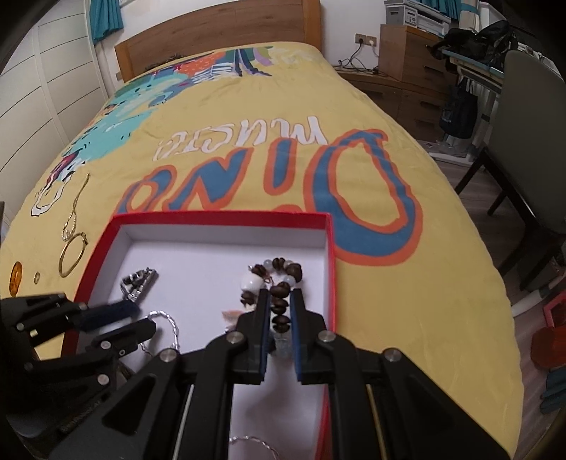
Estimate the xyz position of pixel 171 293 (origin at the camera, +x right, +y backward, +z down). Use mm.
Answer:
(-88, -158, 45)

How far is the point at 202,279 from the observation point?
0.164 metres

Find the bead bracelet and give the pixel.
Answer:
(279, 280)

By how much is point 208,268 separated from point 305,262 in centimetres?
7.8

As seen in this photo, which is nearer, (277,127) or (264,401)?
(264,401)

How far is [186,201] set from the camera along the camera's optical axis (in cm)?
21.5

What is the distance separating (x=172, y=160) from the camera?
0.275 metres

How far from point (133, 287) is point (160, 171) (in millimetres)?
177

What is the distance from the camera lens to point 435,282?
0.147 meters

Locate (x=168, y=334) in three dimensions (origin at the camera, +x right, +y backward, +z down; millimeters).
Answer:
(-85, -138, 73)

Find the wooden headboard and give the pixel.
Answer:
(219, 35)

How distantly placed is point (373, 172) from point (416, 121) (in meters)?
1.423

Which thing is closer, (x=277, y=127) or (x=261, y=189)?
(x=261, y=189)

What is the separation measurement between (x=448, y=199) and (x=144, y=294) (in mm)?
353

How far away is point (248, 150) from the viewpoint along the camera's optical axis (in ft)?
0.862

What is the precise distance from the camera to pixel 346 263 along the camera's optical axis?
0.536 ft

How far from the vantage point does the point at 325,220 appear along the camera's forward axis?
0.147 m

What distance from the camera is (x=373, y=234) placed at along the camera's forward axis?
179mm

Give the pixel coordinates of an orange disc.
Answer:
(16, 278)

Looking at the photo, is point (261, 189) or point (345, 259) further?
point (261, 189)
